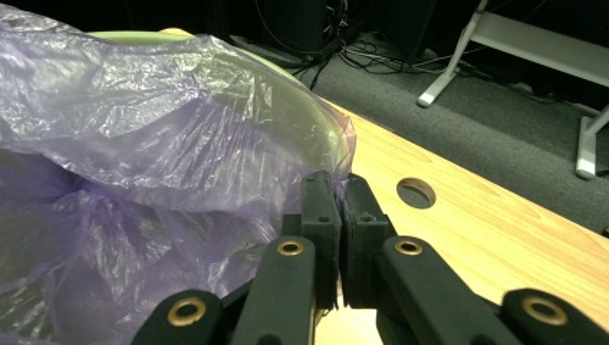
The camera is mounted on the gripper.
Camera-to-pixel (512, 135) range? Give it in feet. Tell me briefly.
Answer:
Around 5.1 ft.
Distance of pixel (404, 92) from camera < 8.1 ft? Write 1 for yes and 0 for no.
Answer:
1
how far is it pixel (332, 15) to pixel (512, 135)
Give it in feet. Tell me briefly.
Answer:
3.7 ft
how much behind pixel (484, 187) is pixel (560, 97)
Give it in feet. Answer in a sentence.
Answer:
The gap is 4.4 ft.
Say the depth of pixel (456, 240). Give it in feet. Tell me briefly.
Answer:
Close to 1.1 ft.
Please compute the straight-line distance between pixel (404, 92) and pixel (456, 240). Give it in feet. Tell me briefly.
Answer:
Looks like 4.9 ft.
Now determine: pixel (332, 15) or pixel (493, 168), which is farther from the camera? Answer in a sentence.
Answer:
Pixel (332, 15) is more distant.
